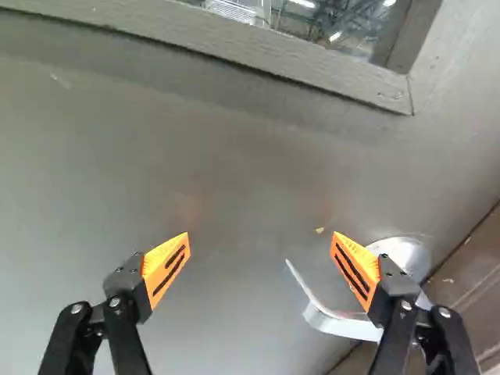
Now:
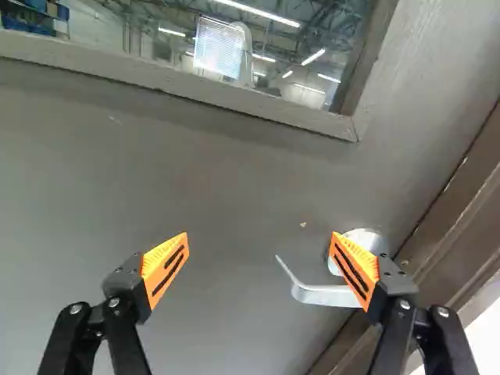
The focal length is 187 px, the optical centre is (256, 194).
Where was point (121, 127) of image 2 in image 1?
[74, 90]
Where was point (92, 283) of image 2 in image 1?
[69, 285]
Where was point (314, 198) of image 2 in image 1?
[339, 195]
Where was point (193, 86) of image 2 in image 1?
[166, 20]
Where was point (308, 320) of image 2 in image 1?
[319, 335]
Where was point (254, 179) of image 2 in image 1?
[258, 167]
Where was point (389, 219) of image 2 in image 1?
[436, 226]
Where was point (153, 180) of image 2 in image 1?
[123, 165]
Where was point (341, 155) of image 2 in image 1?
[384, 137]
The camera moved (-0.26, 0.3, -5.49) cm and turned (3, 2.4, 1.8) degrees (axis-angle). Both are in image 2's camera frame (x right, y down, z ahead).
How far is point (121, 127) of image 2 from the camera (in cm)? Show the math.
Same point in image 1: (74, 90)
Lens distortion: too large to triangulate
Estimated depth ≈ 17.7 cm
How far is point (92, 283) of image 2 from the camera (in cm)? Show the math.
Same point in image 1: (69, 285)
Lens distortion: too large to triangulate
Estimated depth ≈ 26.7 cm
